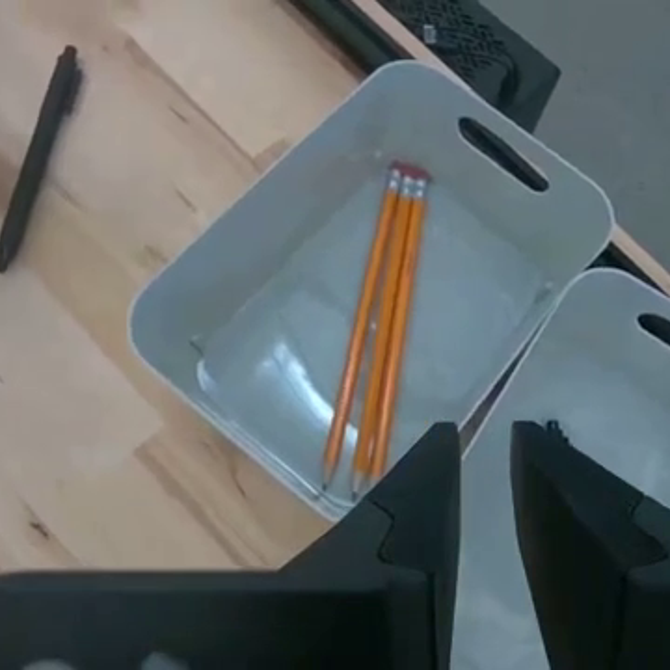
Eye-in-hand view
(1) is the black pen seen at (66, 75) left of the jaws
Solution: Yes
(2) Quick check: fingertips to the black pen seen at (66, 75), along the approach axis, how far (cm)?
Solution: Something like 28.3 cm.
